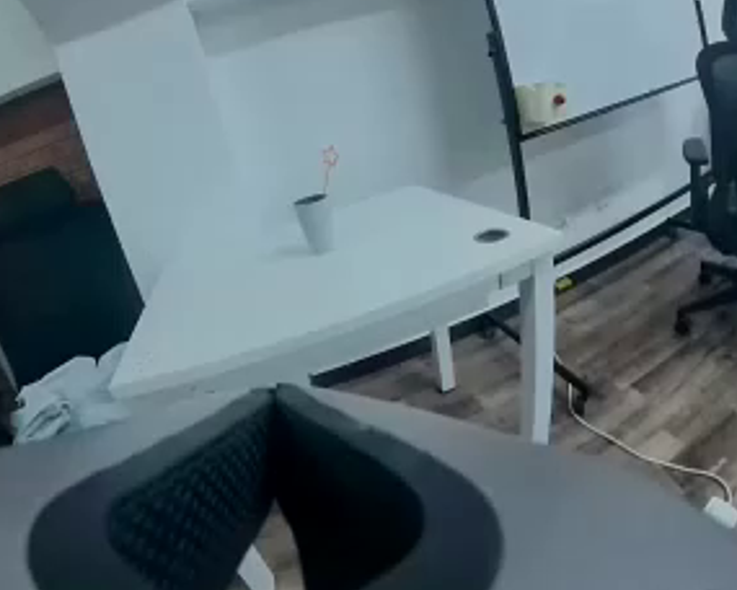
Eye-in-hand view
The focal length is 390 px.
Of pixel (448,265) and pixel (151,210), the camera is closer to pixel (448,265).
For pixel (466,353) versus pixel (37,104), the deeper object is pixel (466,353).
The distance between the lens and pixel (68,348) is 38 inches.
